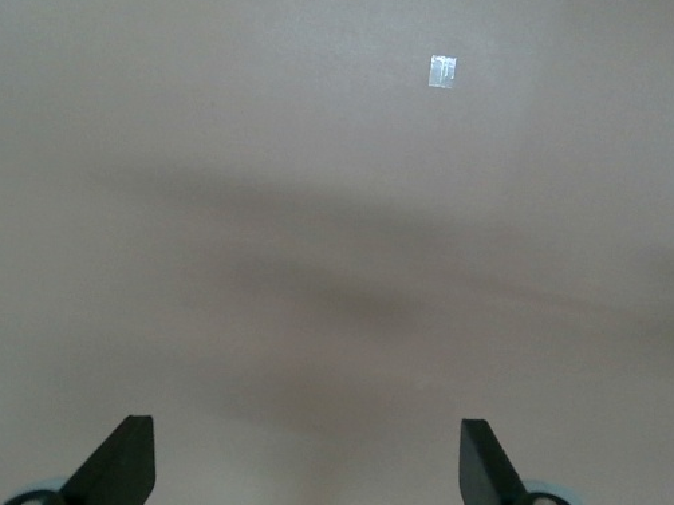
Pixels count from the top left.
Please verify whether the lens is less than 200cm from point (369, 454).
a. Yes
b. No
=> a
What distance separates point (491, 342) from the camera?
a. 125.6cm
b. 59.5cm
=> b
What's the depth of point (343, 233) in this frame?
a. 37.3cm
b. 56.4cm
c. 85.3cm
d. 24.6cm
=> b
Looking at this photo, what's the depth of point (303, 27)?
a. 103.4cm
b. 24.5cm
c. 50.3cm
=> c
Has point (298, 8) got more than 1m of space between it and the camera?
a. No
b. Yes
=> a
